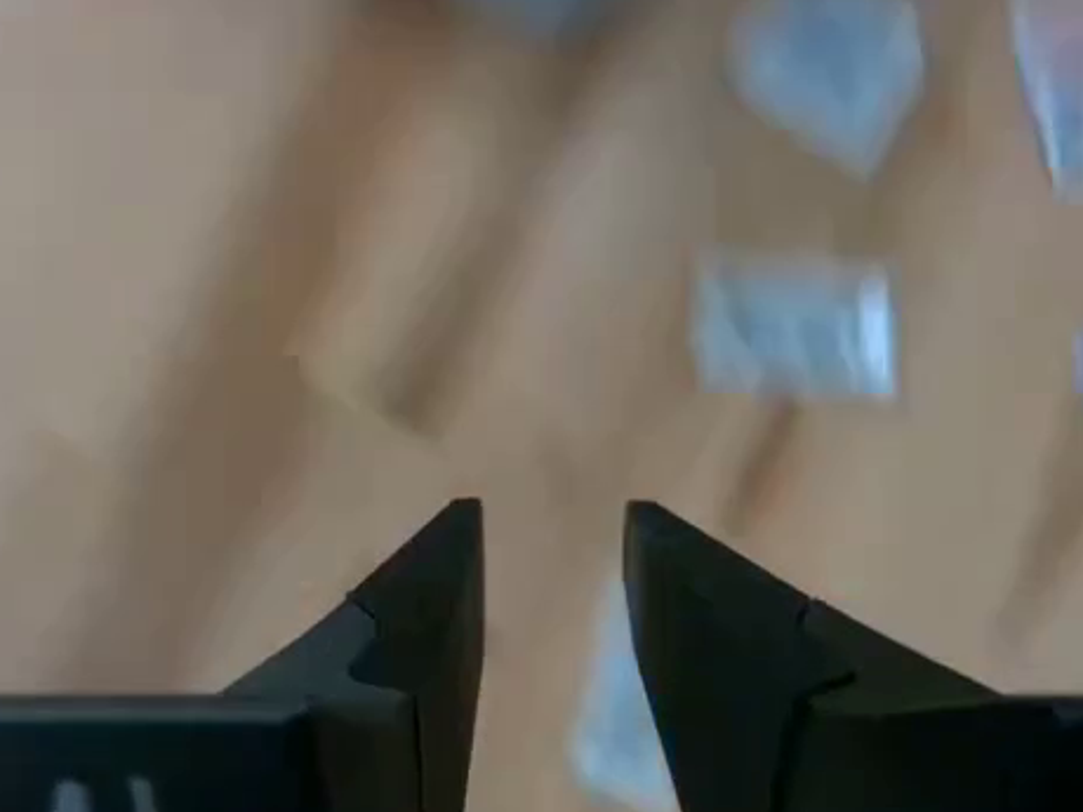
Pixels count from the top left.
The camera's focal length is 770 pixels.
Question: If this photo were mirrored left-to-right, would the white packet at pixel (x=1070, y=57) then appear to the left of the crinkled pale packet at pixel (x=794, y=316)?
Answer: yes

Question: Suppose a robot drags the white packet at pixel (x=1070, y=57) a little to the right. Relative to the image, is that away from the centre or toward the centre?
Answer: away from the centre

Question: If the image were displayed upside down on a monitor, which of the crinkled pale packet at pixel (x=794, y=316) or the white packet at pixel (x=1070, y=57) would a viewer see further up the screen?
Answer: the crinkled pale packet

